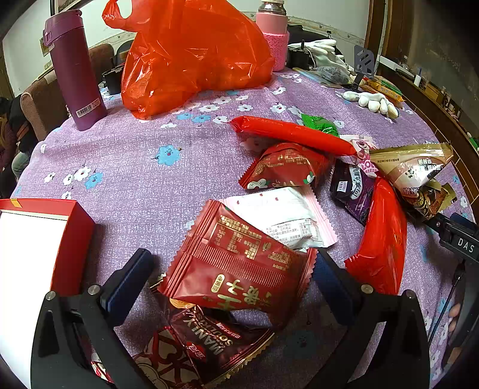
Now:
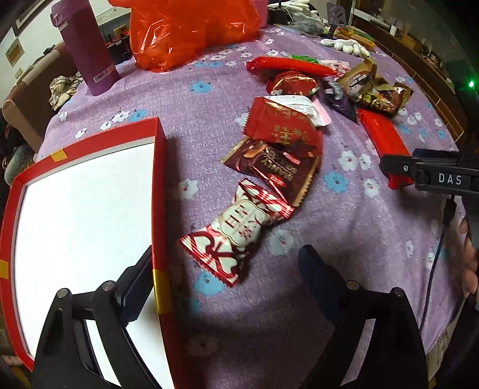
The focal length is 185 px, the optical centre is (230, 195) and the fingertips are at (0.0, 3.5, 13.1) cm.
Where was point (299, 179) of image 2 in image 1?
[232, 353]
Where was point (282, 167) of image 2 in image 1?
[212, 335]
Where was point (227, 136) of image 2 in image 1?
[167, 250]
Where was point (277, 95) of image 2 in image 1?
[255, 190]
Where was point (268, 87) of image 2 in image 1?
[249, 171]
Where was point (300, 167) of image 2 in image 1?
[239, 340]
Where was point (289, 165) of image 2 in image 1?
[223, 336]
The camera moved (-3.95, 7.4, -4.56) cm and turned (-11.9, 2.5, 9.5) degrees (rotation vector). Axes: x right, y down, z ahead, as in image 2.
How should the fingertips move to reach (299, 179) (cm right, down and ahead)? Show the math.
In image 1: (232, 353)
Lens distortion: too large to triangulate
Depth ~ 12.4 cm
Right of the camera ~ 4.9 cm
Down from the camera ~ -1.2 cm
From the fingertips = (right, down, depth) - fingertips = (4.9, -1.2, 12.4) - (0.0, 3.5, 13.1) = (4.9, -4.7, -0.7) cm
Is that point where the fingertips would close? no
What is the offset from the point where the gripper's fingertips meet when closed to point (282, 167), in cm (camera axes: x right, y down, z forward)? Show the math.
In image 1: (212, 335)
Lens distortion: too large to triangulate
Depth ~ 12.8 cm
Right of the camera = (x - centre x) * depth / focal length = (282 - 230) * 12.8 / 185 = 3.6 cm
Down from the camera = (y - centre y) * depth / focal length = (167 - 195) * 12.8 / 185 = -1.9 cm
From the fingertips = (right, down, depth) - fingertips = (3.6, -1.9, 12.8) - (0.0, 3.5, 13.1) = (3.6, -5.4, -0.3) cm
Is that point where the fingertips would close? no
